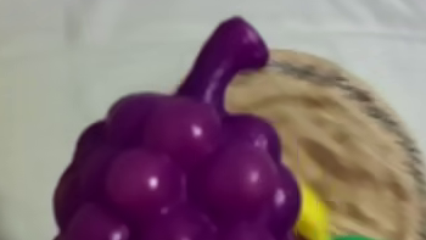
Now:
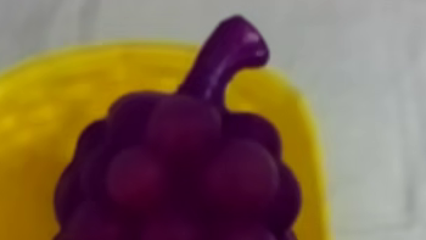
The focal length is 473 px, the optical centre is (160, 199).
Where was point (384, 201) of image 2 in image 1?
[52, 35]
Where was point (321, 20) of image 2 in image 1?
out of view
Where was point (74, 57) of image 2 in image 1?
out of view
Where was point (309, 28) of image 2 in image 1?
out of view
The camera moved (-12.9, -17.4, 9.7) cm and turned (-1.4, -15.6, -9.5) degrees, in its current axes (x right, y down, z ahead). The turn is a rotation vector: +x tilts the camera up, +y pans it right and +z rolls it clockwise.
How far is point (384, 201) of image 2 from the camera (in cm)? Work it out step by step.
Same point in image 1: (52, 35)
Lens distortion: too large to triangulate
Depth by eye ≈ 33.1 cm
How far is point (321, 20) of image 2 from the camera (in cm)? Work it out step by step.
Same point in image 1: out of view, so can't triangulate
Depth by eye ≈ 36.6 cm
